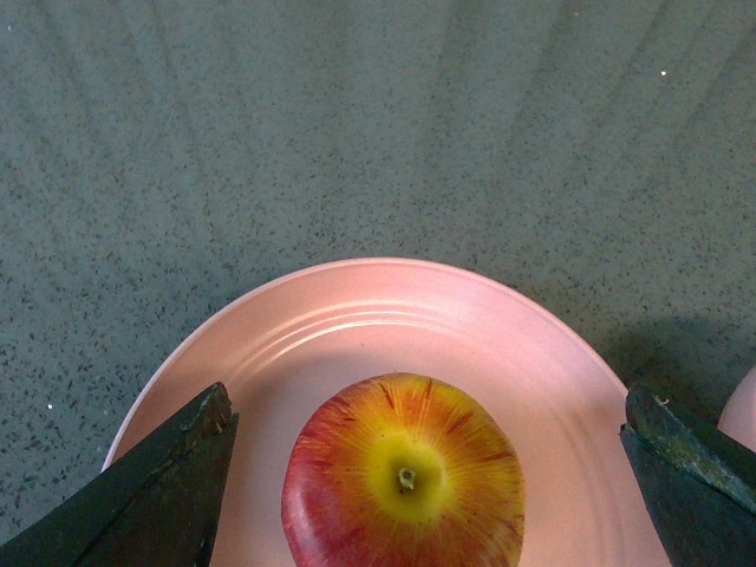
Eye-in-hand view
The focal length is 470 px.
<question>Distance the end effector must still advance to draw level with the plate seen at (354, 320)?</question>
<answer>10 centimetres</answer>
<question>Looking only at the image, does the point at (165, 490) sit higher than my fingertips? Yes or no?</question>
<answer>No</answer>
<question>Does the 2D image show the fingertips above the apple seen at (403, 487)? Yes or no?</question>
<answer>Yes</answer>
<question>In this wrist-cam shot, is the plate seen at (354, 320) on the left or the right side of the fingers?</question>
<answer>Left</answer>
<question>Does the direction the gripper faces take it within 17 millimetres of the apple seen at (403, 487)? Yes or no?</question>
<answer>No</answer>
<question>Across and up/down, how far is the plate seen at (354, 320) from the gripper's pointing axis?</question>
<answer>Left: 2 centimetres, down: 5 centimetres</answer>
